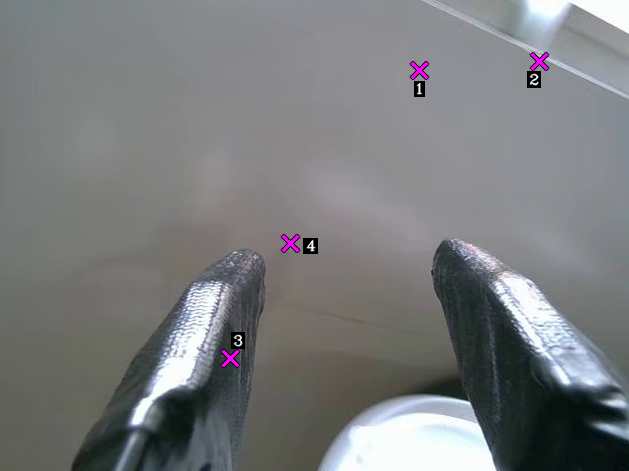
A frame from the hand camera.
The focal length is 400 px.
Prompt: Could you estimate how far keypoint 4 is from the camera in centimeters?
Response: Keypoint 4 sits about 28.9 cm away.

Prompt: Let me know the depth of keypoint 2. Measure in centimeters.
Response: Keypoint 2 sits about 24.7 cm away.

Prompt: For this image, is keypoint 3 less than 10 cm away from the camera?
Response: Yes.

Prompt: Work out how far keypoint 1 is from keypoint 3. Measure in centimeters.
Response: That's roughly 21.8 cm.

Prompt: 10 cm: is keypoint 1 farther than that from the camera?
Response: Yes.

